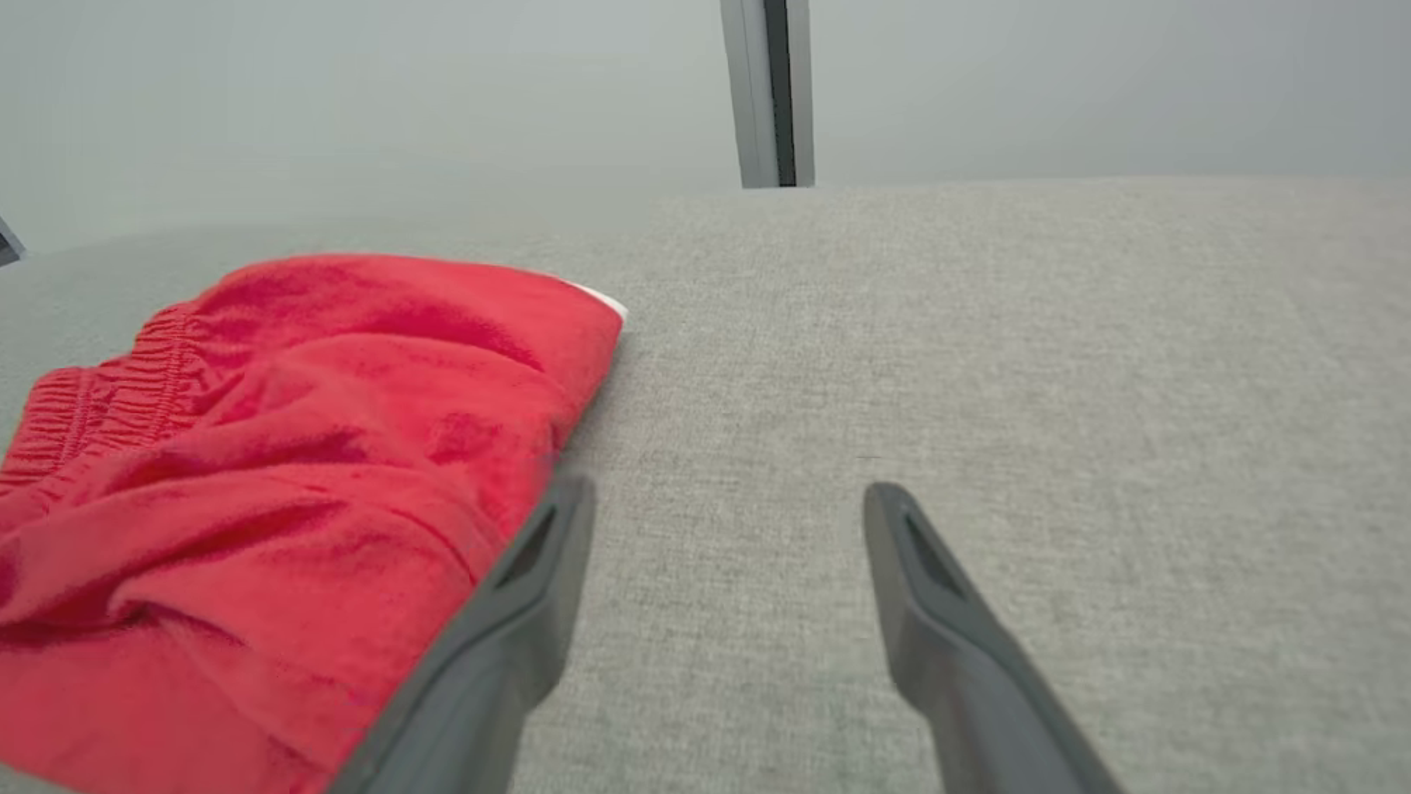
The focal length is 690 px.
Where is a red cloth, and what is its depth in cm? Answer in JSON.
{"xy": [211, 565], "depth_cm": 13.8}
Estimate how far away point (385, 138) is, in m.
0.69
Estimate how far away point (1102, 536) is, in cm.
16.0
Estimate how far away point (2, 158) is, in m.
0.79
